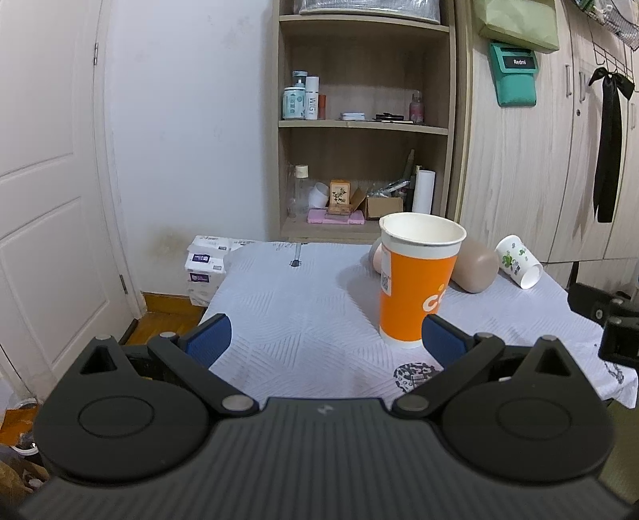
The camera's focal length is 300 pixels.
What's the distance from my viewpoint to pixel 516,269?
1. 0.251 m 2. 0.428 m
2
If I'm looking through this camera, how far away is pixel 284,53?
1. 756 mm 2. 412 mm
1
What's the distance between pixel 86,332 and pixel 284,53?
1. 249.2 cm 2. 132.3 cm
2
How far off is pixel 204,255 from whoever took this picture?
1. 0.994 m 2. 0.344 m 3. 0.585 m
1
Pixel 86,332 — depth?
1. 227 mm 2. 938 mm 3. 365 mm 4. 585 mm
2
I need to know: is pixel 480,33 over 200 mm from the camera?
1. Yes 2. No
1
